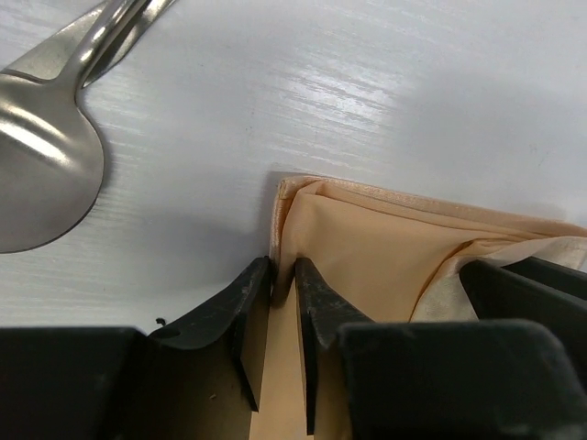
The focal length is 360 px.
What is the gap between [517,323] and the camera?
3.5 cm

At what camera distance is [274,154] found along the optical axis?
5.35 inches

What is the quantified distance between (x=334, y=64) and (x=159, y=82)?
0.200 feet

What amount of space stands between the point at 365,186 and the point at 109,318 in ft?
0.384

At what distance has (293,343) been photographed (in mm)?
160

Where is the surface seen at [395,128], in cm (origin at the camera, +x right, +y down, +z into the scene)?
(4.0, -3.9, 14.5)

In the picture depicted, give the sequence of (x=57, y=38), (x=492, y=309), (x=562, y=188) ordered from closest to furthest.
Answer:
(x=57, y=38), (x=492, y=309), (x=562, y=188)

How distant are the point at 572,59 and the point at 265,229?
0.151 meters

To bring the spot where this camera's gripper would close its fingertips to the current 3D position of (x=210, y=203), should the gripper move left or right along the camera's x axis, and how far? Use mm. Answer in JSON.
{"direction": "left", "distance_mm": 27}

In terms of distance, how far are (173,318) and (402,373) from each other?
0.137 metres

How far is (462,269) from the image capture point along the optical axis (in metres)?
0.164

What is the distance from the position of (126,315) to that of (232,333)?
0.293 feet

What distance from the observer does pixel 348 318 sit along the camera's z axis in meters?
0.083

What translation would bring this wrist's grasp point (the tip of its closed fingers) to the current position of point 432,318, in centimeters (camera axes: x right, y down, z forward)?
(7.4, 3.0, 2.8)

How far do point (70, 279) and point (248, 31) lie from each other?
110 mm

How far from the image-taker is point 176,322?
82 mm

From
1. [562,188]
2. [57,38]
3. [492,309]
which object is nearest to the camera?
[57,38]

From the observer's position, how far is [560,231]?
7.16 inches

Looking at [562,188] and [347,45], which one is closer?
[347,45]

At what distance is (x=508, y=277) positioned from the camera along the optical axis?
0.476ft

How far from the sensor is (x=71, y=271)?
5.23 inches

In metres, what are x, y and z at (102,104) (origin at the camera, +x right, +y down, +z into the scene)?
(-0.063, -0.039, 0.115)

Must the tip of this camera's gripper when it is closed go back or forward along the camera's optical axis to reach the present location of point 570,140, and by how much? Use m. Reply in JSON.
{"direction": "forward", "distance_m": 0.020}

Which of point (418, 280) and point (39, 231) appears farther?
point (418, 280)

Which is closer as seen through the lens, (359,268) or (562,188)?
(359,268)

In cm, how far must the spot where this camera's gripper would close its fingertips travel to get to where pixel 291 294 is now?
1.4

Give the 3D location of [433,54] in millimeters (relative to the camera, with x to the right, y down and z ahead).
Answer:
(53, -66, 137)
